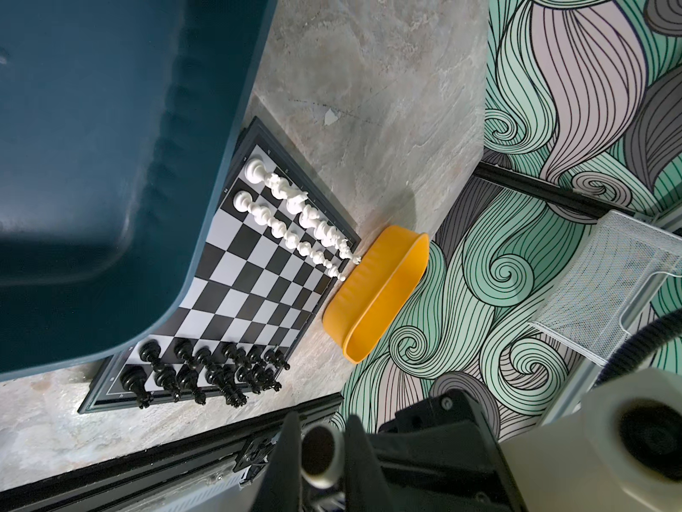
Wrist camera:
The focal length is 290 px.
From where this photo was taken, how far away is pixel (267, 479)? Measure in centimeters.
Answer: 6.4 centimeters
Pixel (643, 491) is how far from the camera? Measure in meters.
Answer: 0.098 meters
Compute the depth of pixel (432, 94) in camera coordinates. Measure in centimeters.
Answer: 44.6 centimeters
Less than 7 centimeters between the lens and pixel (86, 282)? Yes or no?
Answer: no
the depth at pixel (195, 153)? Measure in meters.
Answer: 0.163 meters
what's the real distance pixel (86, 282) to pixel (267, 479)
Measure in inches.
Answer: 7.5 inches
